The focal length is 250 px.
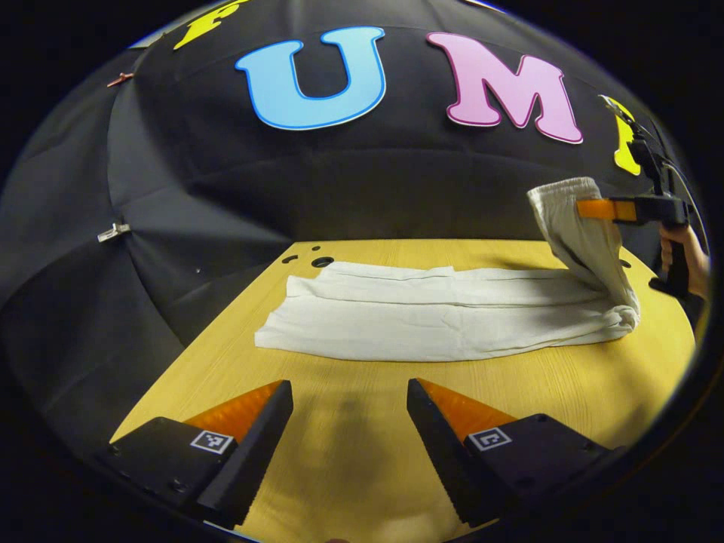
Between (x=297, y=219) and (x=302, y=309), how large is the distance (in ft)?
1.113

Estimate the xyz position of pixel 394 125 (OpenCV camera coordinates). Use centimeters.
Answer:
(7.1, -33.4, 40.1)

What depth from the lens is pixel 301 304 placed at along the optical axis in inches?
16.20

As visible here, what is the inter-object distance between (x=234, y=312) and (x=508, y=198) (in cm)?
66.8

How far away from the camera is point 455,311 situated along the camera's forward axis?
1.145ft

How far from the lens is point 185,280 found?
2.006 ft

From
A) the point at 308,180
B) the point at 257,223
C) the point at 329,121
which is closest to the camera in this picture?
the point at 329,121

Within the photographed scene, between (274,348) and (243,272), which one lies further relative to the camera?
(243,272)

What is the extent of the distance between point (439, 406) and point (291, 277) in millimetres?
395

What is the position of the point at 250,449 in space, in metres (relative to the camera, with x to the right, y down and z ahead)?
(-0.045, 0.084, 0.066)

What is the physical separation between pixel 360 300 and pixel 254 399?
302 millimetres

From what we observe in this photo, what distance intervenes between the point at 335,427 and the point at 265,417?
140 mm

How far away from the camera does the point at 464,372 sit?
0.806 ft

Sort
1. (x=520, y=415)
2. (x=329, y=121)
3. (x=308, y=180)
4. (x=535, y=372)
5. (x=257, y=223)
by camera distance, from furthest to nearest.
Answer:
(x=257, y=223), (x=308, y=180), (x=329, y=121), (x=535, y=372), (x=520, y=415)

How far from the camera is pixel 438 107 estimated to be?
0.356 m

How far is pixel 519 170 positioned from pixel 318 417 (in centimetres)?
63.0

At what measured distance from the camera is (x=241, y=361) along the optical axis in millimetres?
291

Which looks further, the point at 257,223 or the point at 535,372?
the point at 257,223

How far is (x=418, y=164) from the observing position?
1.521 ft

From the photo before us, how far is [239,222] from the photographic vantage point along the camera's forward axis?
0.628 meters

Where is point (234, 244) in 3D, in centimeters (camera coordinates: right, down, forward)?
(-38.5, -9.4, 65.8)

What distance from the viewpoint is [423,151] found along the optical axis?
0.439 metres

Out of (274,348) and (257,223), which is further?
(257,223)
